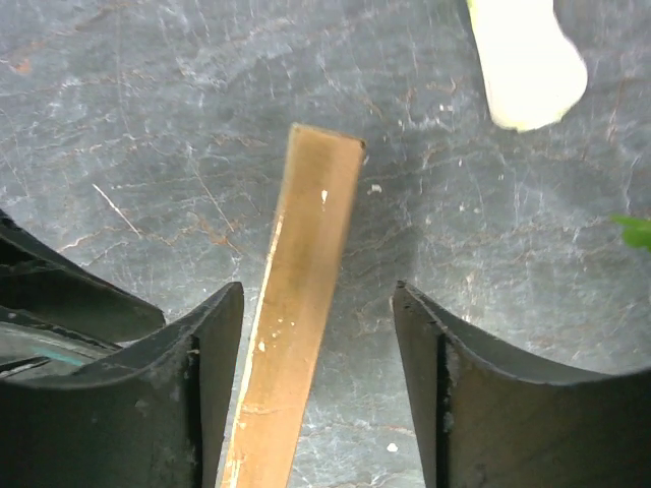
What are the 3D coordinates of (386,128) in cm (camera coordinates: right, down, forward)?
(4.7, -8.7, 29.9)

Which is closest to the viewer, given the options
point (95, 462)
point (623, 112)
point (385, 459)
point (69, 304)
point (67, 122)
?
point (95, 462)

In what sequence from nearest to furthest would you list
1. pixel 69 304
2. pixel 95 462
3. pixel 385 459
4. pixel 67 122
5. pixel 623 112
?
pixel 95 462 < pixel 69 304 < pixel 623 112 < pixel 385 459 < pixel 67 122

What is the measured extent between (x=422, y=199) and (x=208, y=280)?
188 millimetres

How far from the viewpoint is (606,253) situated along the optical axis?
0.889 feet

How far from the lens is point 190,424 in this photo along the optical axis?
0.303 feet

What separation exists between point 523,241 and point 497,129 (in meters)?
0.082

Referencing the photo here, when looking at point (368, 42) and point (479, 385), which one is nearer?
point (479, 385)

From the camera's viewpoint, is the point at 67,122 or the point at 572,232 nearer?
the point at 572,232

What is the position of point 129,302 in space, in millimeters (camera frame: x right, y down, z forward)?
(-92, 27, 187)

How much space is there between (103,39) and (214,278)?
0.769 feet

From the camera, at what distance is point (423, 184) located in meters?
0.295

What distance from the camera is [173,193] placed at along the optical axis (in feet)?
1.119

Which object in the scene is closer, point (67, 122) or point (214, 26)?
point (214, 26)

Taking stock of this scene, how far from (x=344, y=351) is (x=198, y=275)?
13.9 centimetres

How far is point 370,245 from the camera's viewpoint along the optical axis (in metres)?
0.307

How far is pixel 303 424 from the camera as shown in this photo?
326 millimetres

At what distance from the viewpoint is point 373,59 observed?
29.8cm

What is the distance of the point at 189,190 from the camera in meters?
0.338

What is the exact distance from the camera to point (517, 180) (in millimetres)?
281

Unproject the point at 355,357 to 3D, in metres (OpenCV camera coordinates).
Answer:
(0.025, 0.089, 0.314)

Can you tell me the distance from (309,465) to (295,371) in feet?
0.610

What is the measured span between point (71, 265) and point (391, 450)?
0.862 feet
